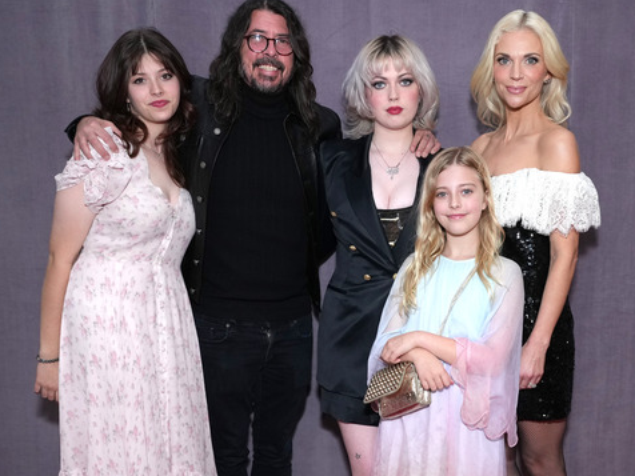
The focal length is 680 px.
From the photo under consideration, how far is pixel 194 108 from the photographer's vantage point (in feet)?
7.47

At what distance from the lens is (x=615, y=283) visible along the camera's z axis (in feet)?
8.89

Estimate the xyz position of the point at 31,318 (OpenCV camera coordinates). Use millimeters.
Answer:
(-1278, 360, 3117)

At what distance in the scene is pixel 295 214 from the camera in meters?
2.35

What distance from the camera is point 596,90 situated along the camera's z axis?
2.64 meters

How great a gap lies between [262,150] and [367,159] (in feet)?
1.21

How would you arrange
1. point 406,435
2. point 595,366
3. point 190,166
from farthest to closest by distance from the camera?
point 595,366
point 190,166
point 406,435

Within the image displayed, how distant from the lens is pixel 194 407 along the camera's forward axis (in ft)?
7.11

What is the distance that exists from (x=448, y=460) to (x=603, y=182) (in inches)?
55.3

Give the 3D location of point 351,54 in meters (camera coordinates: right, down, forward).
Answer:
(0.14, -0.76, 2.82)

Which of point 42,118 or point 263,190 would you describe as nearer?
point 263,190

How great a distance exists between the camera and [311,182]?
2.36 metres

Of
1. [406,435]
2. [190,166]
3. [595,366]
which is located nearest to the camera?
[406,435]

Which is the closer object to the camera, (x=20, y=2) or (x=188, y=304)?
(x=188, y=304)

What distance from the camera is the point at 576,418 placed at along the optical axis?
2.77 m

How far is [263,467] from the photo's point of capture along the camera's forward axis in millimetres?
2471

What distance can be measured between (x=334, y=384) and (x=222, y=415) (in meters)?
0.42

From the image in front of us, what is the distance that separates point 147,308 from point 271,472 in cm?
82

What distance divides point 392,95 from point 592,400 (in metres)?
1.56

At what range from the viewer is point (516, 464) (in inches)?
93.8

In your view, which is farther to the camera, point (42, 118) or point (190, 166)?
point (42, 118)

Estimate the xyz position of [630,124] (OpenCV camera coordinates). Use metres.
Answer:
(1.23, -0.45, 2.64)

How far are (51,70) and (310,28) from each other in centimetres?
113
